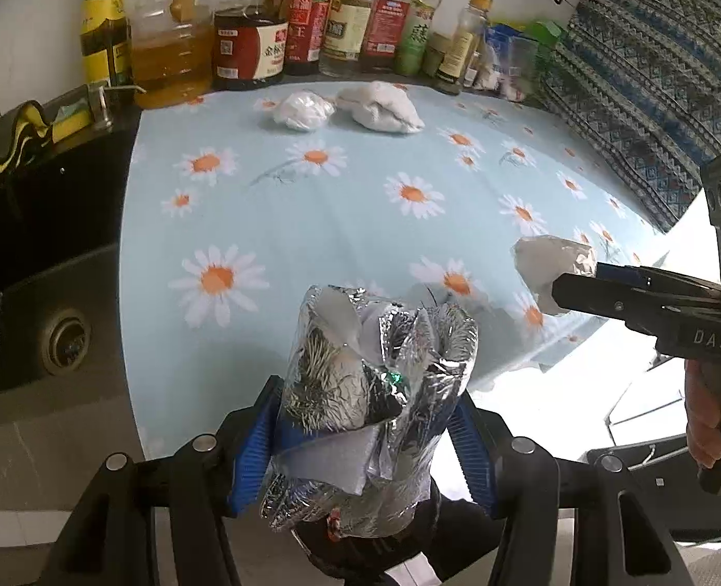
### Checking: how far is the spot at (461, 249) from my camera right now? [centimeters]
26.3cm

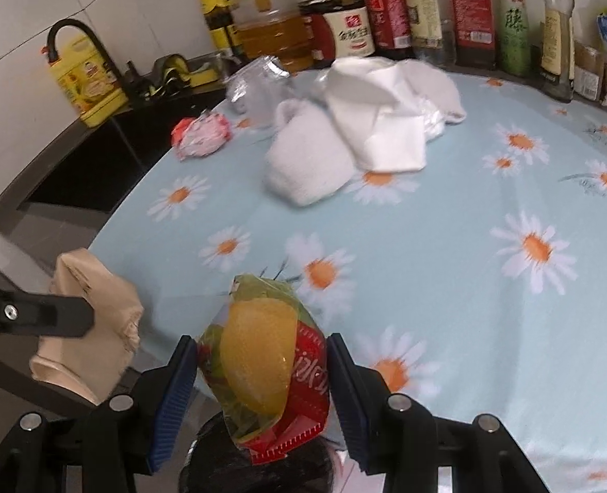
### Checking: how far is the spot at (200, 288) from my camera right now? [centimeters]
21.0cm

